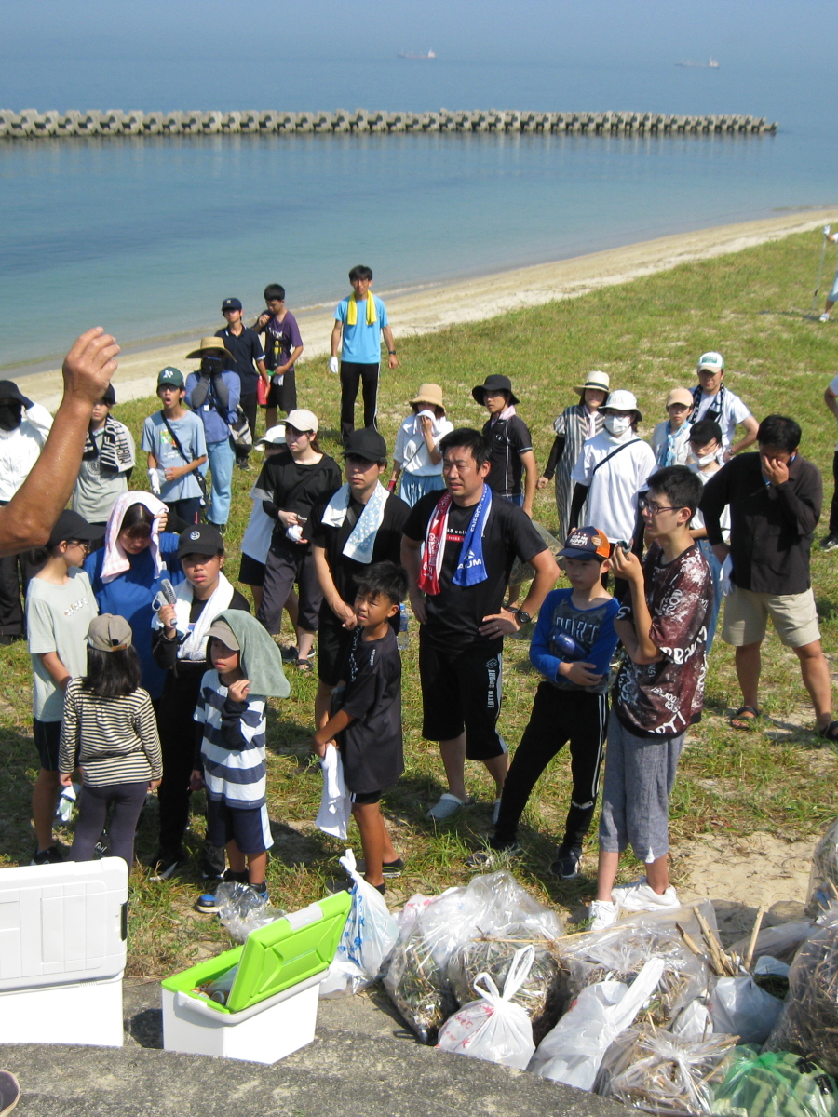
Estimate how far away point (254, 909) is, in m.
4.848
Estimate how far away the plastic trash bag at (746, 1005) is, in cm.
373.8
